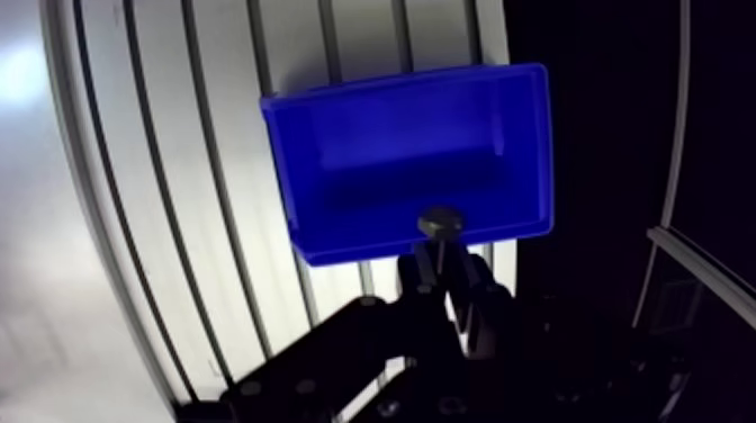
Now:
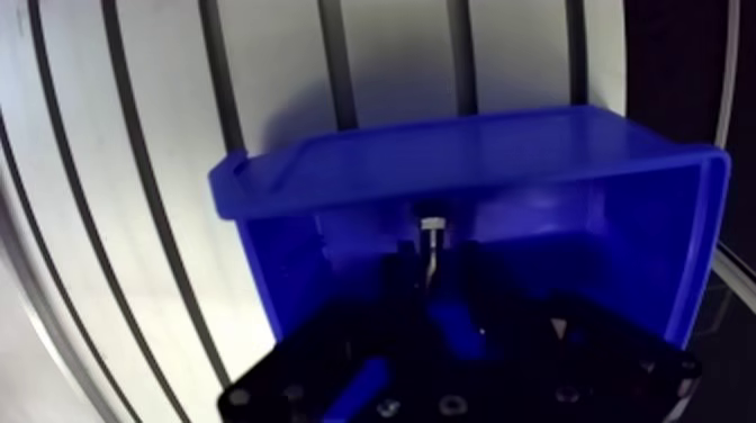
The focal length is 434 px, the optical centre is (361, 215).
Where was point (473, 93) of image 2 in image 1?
[410, 60]
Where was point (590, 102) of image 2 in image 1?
[484, 62]
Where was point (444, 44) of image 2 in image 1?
[392, 30]
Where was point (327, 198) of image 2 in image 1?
[328, 91]
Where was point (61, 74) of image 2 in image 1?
[147, 46]
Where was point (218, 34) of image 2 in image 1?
[258, 25]
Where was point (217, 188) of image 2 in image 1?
[266, 97]
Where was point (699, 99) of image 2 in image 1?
[654, 105]
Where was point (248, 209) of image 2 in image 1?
[286, 100]
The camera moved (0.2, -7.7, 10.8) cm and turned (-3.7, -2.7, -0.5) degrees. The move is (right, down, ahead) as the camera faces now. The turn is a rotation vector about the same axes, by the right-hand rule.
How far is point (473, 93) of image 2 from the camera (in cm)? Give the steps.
Match in image 1: (410, 60)
Lens distortion: too large to triangulate
Depth: about 17.1 cm
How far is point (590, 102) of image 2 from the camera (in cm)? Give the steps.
Match in image 1: (484, 62)
Lens distortion: too large to triangulate
Depth: about 16.3 cm
